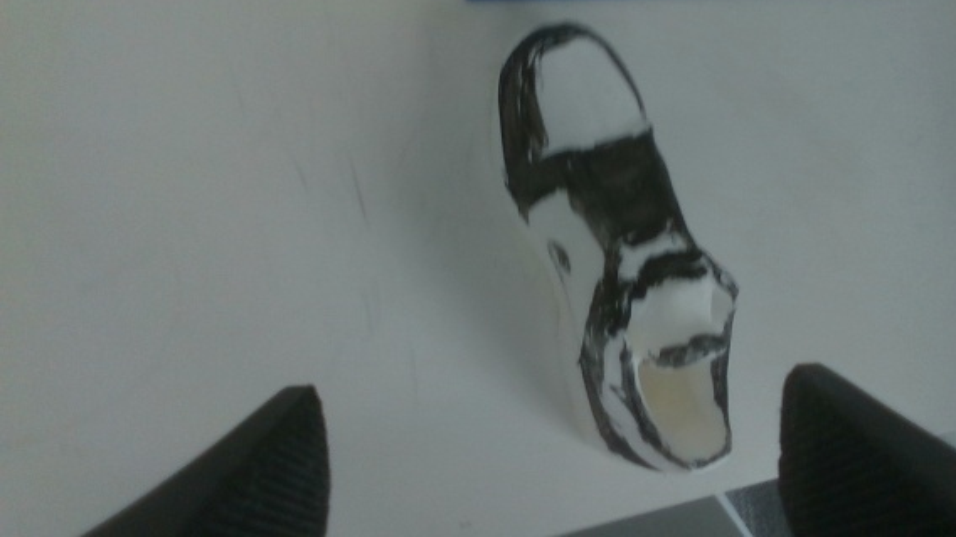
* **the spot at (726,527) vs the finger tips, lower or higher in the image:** lower
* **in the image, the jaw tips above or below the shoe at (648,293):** below
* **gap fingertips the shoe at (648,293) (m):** 0.114
